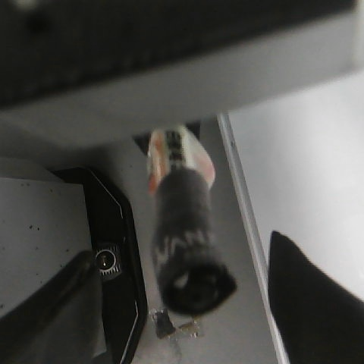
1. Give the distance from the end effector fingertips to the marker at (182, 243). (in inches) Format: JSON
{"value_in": 0.4}
